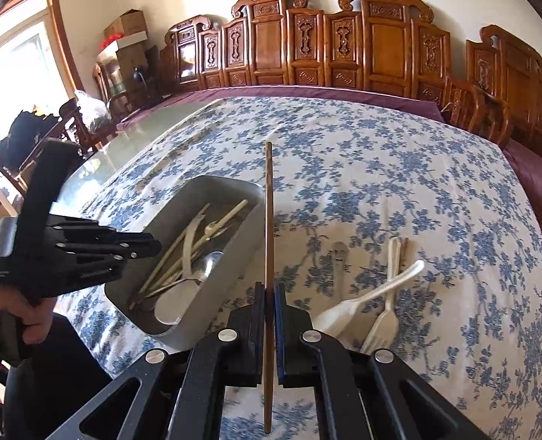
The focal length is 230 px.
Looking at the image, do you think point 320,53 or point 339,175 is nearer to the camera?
point 339,175

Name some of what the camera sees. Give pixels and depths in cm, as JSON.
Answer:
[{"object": "white plastic spoon", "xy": [364, 299], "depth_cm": 19.5}, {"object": "tablecloth", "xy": [383, 168], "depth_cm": 35.6}, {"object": "metal utensil", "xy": [340, 252], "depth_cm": 25.8}, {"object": "white plastic fork", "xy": [385, 318], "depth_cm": 17.5}, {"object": "brown chopstick", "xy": [268, 220], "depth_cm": 15.2}]

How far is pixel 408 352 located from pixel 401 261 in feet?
0.350

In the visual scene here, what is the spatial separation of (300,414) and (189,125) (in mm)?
709

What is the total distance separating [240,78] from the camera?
1338 mm

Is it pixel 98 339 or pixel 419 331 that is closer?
pixel 419 331

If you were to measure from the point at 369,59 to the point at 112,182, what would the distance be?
4.180ft

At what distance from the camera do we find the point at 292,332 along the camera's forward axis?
2.94 inches

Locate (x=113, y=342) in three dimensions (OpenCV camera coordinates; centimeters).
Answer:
(-19.4, 14.7, 20.5)

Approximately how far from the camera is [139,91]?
4.776ft

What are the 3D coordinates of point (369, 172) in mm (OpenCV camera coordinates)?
(162, -81, 356)

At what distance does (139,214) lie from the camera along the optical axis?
36.6 centimetres

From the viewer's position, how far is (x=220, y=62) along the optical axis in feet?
4.353

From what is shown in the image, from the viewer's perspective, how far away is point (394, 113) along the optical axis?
0.533 m

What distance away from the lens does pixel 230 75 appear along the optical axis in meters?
1.356

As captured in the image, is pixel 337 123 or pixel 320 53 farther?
pixel 320 53

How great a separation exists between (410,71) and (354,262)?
1204mm

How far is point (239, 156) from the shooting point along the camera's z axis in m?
0.440
